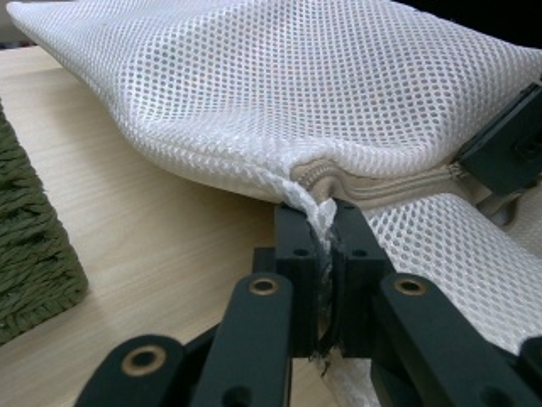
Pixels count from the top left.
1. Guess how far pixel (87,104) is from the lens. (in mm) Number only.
320
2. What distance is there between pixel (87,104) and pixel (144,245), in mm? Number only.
182
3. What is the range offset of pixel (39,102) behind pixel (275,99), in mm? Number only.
141
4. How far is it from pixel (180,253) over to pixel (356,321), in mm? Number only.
137
